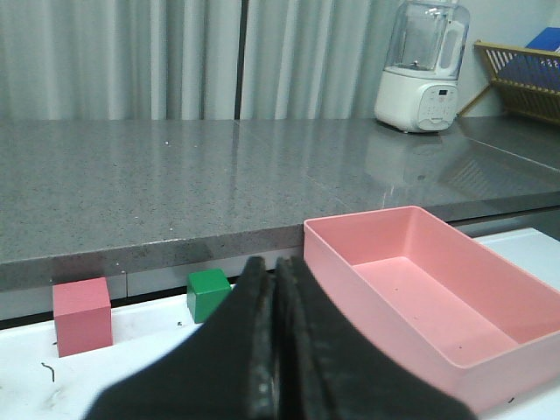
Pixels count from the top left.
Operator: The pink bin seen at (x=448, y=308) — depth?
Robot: Estimated at 66.4cm.
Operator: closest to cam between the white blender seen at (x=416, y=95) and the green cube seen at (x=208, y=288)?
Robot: Pretty sure it's the green cube.
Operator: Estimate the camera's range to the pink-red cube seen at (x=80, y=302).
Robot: 50.4cm, roughly.
